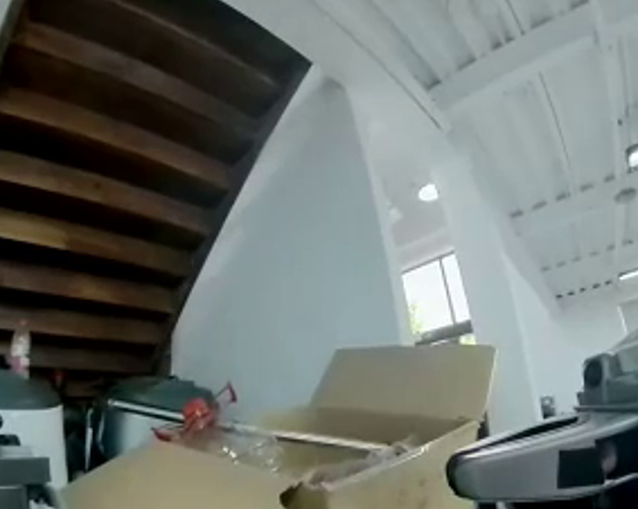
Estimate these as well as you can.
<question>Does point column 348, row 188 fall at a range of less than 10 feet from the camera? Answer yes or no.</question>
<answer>Yes</answer>
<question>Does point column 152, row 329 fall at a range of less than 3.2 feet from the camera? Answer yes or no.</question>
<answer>No</answer>
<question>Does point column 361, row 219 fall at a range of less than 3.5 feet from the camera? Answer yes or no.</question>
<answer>No</answer>
